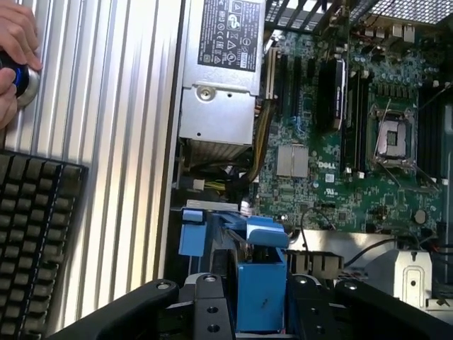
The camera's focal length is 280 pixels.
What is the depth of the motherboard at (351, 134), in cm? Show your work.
True size ~ 29.0 cm
Edges: (345, 231), (359, 37)
Size in the image = sqrt((359 - 345)**2 + (231 - 37)**2) = 195 px
Distance = focal length * true size / size in the image = 280 * 29.0 / 195 = 41.6 cm
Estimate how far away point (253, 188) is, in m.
0.343
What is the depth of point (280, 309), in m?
0.110
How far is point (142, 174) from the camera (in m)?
0.391
